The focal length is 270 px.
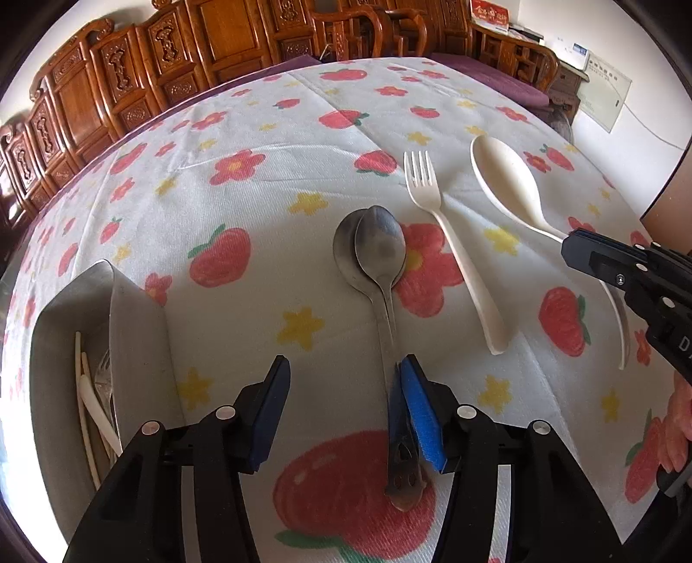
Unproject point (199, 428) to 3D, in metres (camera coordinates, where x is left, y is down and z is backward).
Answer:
(0.047, 0.043, -0.068)

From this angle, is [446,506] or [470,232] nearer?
[446,506]

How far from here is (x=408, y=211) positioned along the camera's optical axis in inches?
6.88

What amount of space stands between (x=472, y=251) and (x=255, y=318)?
0.14 metres

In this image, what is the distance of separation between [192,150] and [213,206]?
0.14 meters

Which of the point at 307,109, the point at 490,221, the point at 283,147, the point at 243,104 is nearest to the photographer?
the point at 490,221

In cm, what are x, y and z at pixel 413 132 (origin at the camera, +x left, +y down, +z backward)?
(-6.8, -16.2, -22.6)

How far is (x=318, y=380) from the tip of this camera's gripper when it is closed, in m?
0.02

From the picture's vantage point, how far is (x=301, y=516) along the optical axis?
0.10 metres

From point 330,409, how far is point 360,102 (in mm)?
325

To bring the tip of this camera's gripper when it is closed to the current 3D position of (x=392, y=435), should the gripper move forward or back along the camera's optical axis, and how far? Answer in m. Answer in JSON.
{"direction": "back", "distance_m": 0.019}

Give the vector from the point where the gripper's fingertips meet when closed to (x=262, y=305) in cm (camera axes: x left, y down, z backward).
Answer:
(4.8, -2.8, -1.8)

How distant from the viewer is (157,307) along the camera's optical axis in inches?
5.60

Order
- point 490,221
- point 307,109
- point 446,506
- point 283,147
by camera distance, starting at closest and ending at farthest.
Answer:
point 446,506 → point 490,221 → point 283,147 → point 307,109

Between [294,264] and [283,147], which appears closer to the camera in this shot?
[294,264]

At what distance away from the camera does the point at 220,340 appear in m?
0.14

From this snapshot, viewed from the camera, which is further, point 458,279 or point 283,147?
point 283,147

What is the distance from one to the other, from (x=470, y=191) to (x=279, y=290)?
0.16 metres

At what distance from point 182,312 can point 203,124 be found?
29.8cm

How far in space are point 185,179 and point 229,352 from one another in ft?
0.64

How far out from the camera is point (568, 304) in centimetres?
13.7

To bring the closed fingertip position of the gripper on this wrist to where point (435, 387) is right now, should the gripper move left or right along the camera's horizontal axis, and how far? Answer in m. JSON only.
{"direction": "right", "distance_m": 0.034}

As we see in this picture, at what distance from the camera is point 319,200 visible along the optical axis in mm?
184

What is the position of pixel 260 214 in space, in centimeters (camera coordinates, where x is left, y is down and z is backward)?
(6.2, -5.8, -18.2)

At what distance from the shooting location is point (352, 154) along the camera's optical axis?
0.21 m

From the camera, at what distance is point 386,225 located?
14.7 centimetres

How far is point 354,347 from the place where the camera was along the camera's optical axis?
135 mm
